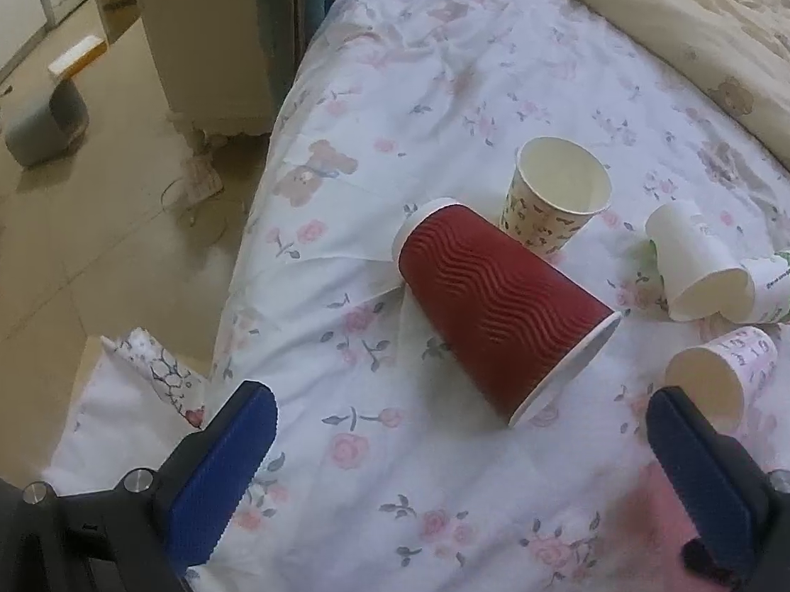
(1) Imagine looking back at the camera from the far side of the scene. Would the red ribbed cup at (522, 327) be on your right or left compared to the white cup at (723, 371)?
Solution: Right
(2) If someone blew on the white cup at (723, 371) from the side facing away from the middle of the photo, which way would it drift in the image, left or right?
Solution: Left
